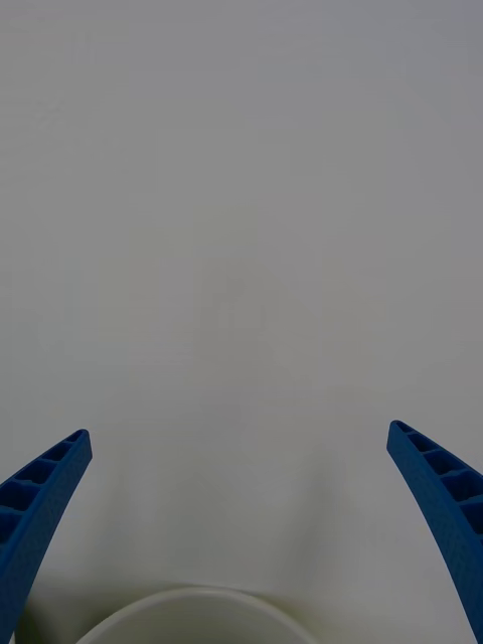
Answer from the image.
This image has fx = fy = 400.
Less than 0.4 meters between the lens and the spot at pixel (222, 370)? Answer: yes
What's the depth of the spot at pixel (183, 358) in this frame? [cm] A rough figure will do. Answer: 23 centimeters
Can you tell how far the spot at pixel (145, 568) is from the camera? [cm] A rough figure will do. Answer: 28 centimeters
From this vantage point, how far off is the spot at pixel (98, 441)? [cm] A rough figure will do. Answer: 24 centimeters
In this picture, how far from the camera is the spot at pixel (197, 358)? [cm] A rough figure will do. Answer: 23 centimeters
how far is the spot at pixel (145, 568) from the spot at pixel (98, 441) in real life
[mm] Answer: 111 millimeters
